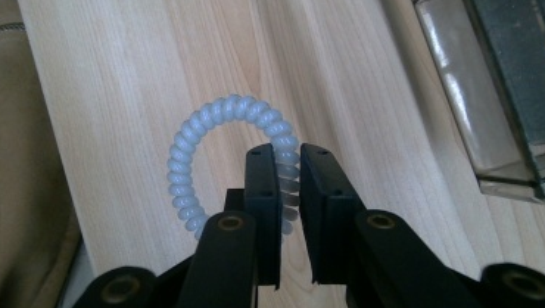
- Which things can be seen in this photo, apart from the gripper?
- A pale coiled plastic ring, a light wood-grain table, a clear box-like container at the right, and a tan or brown item at the left edge.
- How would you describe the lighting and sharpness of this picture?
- Dim, soft light; slightly grainy and soft
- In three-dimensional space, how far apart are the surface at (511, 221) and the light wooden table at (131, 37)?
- 25.2 cm
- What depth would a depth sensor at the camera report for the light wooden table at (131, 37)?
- 18.5 cm
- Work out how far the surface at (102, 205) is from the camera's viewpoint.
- 18.3 cm
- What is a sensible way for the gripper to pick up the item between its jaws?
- Close the jaws gently on one side of the ring's coiled band and lift it without stretching it.
